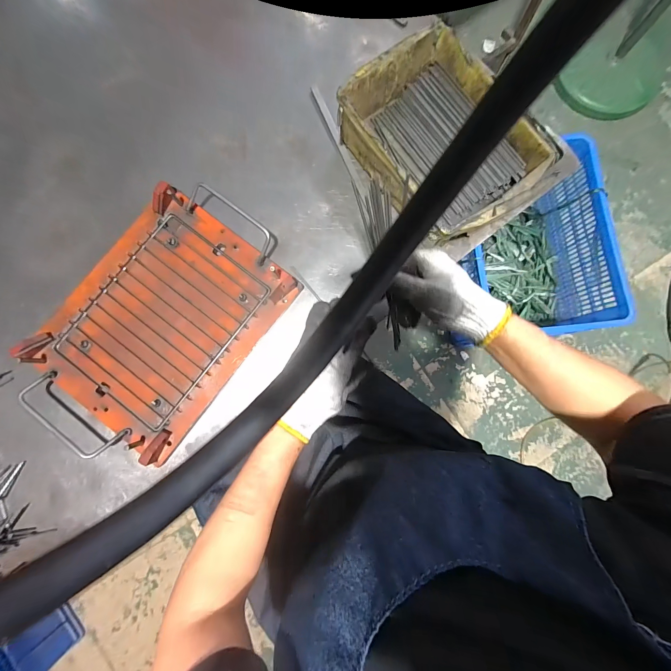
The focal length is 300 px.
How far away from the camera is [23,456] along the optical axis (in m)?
0.41

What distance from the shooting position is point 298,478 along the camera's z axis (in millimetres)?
514

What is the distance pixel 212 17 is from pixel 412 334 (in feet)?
3.09

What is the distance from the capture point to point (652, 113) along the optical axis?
1200mm

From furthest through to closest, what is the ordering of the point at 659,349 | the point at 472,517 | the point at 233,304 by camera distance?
the point at 659,349, the point at 233,304, the point at 472,517

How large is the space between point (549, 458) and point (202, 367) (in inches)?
46.22

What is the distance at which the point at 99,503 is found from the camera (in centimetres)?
40.2

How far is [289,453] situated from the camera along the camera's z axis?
1.170 ft

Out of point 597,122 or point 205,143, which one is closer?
point 205,143

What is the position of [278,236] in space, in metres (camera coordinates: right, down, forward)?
(-0.082, -0.143, 0.437)

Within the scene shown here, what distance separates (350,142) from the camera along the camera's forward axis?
0.43 meters

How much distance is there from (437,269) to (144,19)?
0.64 meters

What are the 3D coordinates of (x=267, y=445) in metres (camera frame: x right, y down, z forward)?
(-0.081, 0.132, 0.359)

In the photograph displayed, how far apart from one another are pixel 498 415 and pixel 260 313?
99.1cm

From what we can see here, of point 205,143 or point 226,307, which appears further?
point 205,143

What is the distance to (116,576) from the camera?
105.1 centimetres

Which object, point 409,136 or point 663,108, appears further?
point 663,108

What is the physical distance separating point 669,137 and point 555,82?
50.4 cm

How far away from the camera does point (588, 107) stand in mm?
1224

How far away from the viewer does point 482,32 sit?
1.25m

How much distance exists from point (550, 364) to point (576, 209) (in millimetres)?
953

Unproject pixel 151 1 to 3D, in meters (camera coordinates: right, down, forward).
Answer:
(-0.304, -0.552, 0.497)

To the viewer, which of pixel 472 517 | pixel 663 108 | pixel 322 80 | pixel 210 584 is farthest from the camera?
pixel 663 108
